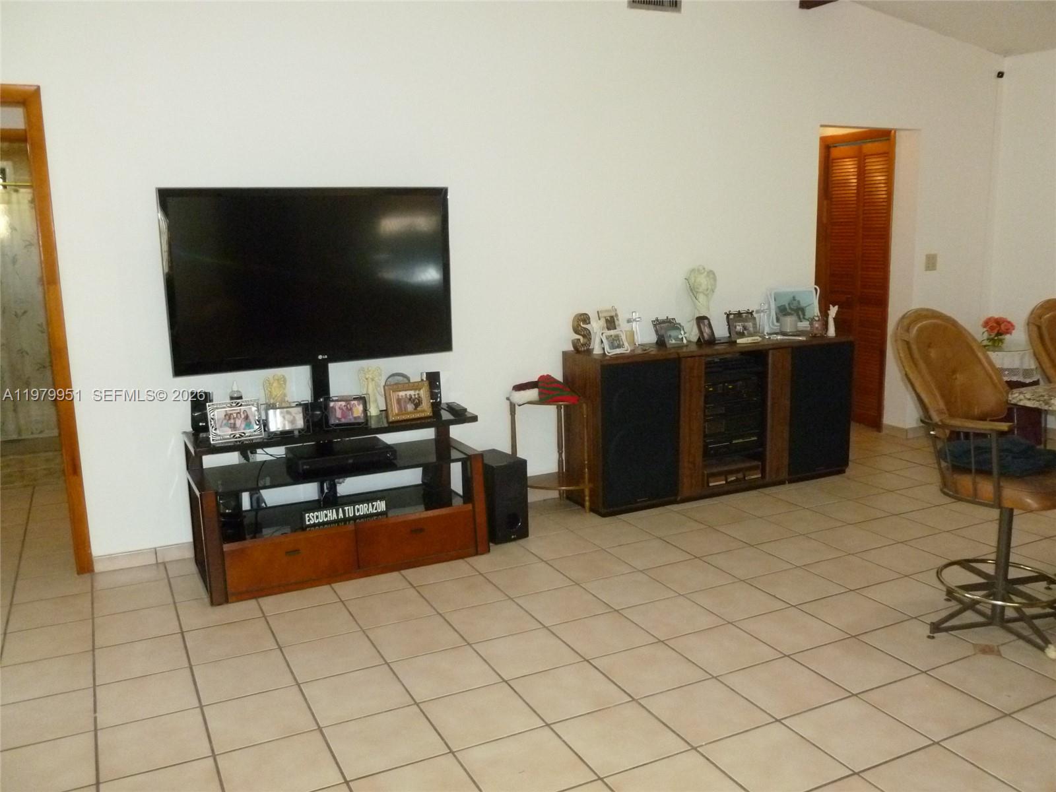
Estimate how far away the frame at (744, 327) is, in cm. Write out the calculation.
Edge pixels: (727, 327), (757, 321)
Real size: about 18.8 cm
Size in the image = sqrt((757 - 727)^2 + (327 - 321)^2) = 31 px
Focal length: about 850 px
Depth = focal length * real size / size in the image = 850 * 18.8 / 31 = 515.5 cm
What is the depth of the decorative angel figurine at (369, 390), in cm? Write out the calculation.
Edge pixels: (369, 365), (371, 415)
Real size: about 24.0 cm
Size in the image = sqrt((371 - 369)^2 + (415 - 365)^2) = 50 px
Depth = focal length * real size / size in the image = 850 * 24.0 / 50 = 408.0 cm
